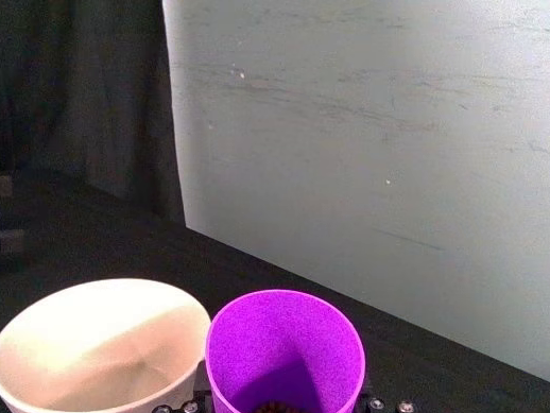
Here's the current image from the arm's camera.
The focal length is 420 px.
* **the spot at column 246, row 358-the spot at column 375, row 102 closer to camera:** the spot at column 246, row 358
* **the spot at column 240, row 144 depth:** 88.2cm
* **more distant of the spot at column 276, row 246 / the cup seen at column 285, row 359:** the spot at column 276, row 246
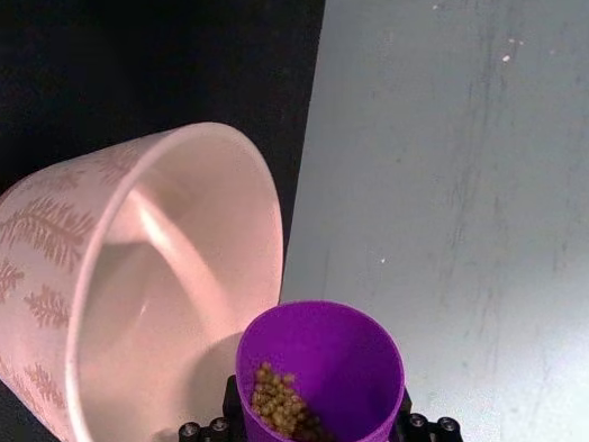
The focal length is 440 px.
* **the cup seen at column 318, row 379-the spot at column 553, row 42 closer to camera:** the cup seen at column 318, row 379
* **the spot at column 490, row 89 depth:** 67.2cm
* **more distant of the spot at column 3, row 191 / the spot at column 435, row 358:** the spot at column 435, row 358
